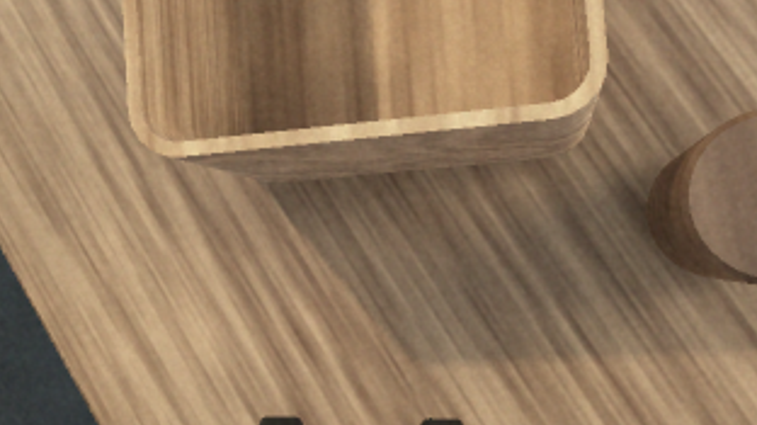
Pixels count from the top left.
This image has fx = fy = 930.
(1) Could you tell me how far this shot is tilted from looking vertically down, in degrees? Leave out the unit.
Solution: 10
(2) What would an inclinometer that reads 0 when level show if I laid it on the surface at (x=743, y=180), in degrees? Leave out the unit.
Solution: 0
